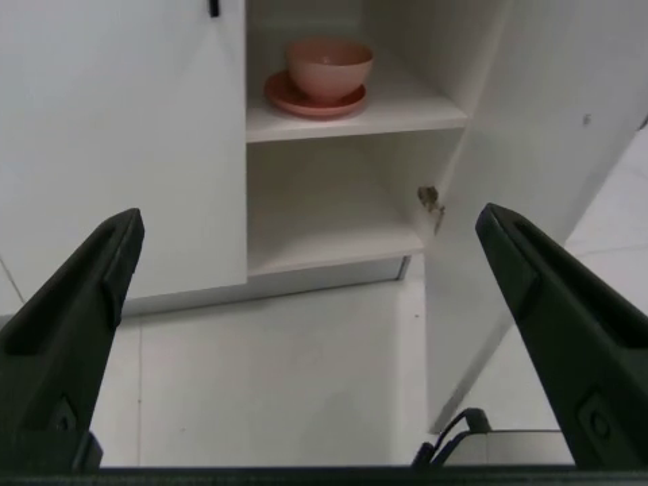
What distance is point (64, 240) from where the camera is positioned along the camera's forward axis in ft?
2.07

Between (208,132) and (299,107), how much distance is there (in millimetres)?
161

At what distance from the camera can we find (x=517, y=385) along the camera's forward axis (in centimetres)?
83.7

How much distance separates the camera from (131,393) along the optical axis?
0.72 m

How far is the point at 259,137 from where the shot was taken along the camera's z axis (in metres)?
0.65

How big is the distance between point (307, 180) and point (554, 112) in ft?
1.74

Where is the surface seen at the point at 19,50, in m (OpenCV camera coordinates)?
(-0.342, -0.217, 0.464)

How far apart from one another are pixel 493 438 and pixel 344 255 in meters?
0.44

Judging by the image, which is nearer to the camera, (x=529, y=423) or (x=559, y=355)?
(x=559, y=355)

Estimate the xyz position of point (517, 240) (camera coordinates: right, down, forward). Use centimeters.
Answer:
(4.9, 0.0, 11.8)

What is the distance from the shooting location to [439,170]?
0.83 metres

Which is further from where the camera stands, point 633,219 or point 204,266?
point 633,219

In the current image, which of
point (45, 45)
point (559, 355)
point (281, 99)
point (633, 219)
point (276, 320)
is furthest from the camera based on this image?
point (633, 219)

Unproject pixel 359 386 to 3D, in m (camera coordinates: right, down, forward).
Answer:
(0.061, 0.258, 0.793)

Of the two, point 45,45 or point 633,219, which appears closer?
point 45,45

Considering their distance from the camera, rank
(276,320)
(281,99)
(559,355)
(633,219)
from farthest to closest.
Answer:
(633,219) → (276,320) → (281,99) → (559,355)

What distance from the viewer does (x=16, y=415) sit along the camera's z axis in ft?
0.21

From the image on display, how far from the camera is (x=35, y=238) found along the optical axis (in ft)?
2.02

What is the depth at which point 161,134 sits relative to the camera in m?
0.57

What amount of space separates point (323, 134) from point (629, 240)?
979 mm

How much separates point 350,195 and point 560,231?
46.6cm

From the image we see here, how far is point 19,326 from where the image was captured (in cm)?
7.8

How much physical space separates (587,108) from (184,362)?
28.22 inches
